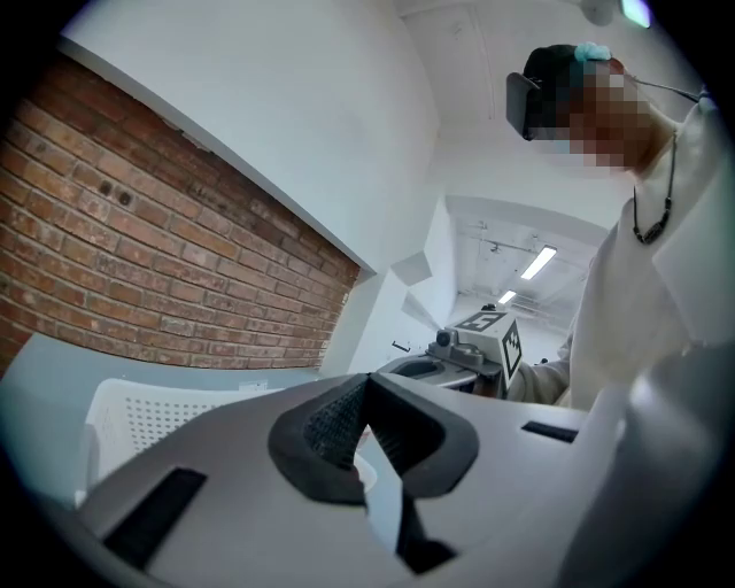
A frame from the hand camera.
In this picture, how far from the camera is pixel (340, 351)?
1.011m

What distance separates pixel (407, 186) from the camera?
1.059m

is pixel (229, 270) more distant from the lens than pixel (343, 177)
no

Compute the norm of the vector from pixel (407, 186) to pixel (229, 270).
1.124m

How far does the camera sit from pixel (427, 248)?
1.009m

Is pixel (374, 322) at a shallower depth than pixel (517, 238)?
yes

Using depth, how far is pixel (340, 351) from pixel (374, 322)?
0.281m

